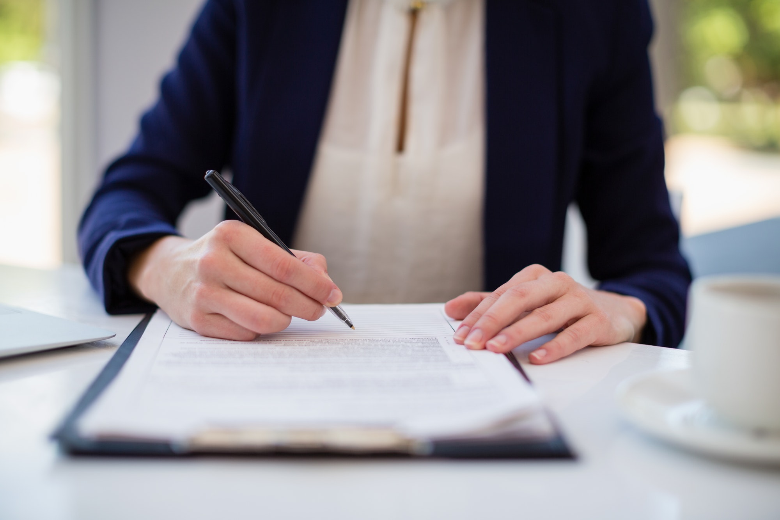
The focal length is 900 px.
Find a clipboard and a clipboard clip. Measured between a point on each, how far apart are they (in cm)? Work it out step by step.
Clipboard: at (297, 438), depth ≈ 38.0 cm
Clipboard clip: at (303, 440), depth ≈ 38.0 cm
Gap across the image ≈ 0.3 cm
Depth gap = 38.0 − 38.0 = 0.0 cm
Straight-line distance = √(gap across the image² + depth gap²) = √(0.3² + 0.0²) = 0.3 cm
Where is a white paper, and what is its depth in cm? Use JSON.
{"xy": [309, 379], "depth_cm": 43.8}
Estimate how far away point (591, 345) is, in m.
0.548
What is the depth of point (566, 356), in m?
0.520
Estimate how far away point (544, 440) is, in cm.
39.6
